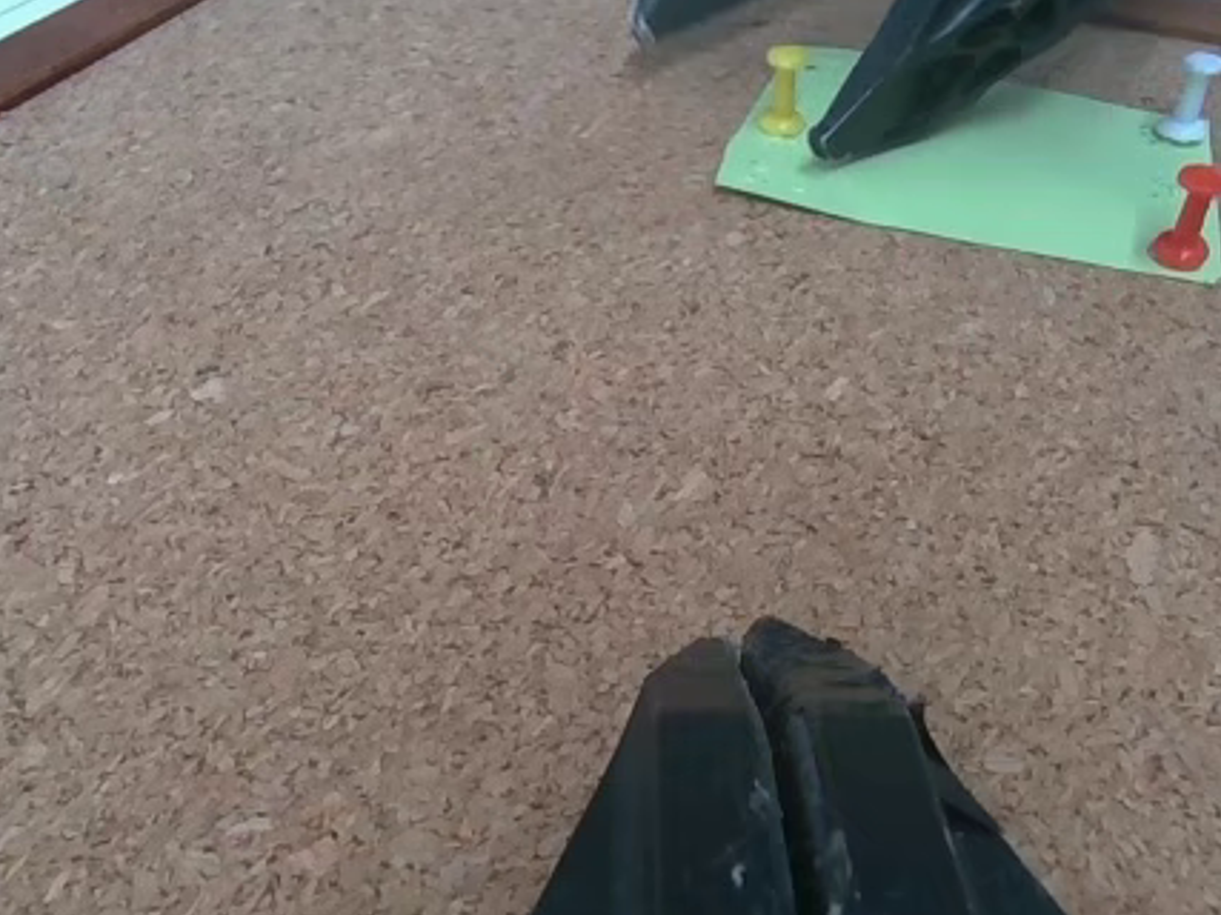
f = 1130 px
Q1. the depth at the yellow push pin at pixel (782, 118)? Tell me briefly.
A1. The camera is 0.184 m from the yellow push pin at pixel (782, 118).

